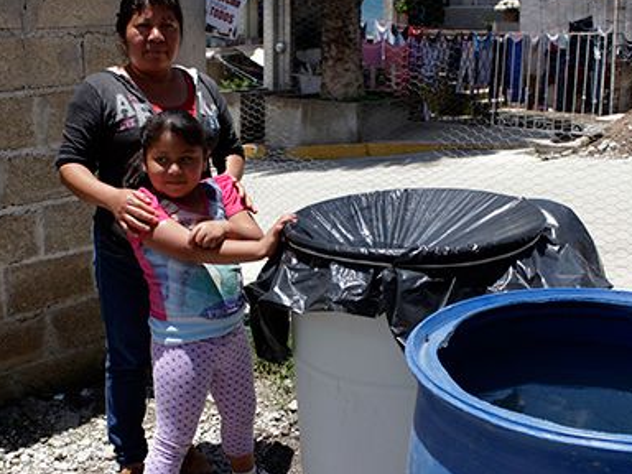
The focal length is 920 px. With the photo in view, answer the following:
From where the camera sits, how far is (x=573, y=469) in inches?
59.1

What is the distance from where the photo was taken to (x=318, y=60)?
16185mm

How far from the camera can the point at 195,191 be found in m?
2.87

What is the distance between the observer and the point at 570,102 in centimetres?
1376

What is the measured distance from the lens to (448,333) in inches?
77.2

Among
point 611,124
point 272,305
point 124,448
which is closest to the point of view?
point 272,305

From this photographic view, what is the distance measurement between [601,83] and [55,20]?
35.4 feet

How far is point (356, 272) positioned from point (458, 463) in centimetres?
78

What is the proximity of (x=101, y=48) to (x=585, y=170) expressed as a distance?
7.28m

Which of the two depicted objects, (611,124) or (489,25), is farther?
(489,25)

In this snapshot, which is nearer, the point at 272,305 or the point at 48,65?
the point at 272,305

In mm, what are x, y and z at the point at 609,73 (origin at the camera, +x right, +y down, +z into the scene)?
(4225, -2357, 13411)

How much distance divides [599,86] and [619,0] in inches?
85.3

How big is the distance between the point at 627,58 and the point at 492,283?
40.4ft

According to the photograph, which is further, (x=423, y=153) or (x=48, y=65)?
(x=423, y=153)

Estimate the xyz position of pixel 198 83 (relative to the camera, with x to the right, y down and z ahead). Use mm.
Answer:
(-422, -552, 3278)

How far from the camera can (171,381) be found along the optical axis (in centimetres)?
281

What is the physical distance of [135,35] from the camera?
297 cm

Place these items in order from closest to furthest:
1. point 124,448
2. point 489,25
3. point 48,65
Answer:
point 124,448 < point 48,65 < point 489,25

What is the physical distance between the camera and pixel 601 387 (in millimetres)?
2141

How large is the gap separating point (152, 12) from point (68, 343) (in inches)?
74.9

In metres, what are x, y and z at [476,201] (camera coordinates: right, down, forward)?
(0.48, -0.11, 2.76)

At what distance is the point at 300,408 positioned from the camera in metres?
2.69
